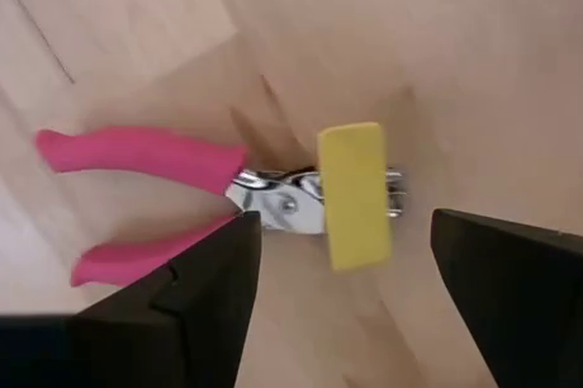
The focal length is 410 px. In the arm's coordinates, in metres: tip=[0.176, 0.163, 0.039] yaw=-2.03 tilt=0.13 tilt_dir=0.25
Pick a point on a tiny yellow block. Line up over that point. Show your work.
Tiny yellow block: pixel (352, 166)
Where the gripper would land: (351, 192)
Error right in the picture ≈ 0.000 m
Error up in the picture ≈ 0.008 m
Picture right, in the arm's axes = (cos(yaw), sin(yaw)) = (cos(-2.03), sin(-2.03)) = (-0.443, -0.896)
Picture up, in the arm's axes = (-sin(yaw), cos(yaw)) = (0.896, -0.443)
Move = error right × picture right + error up × picture up = 0.000 × (-0.443, -0.896) + 0.008 × (0.896, -0.443) = (0.007, -0.004) m
Target = tip + move = (0.176, 0.163) + (0.007, -0.004) = (0.183, 0.159) m
Length of the move = √(0.007² + (-0.004)²) = 0.008 m
Lined up before moving (within 0.02 m)? 0.008 < 0.02, so yes
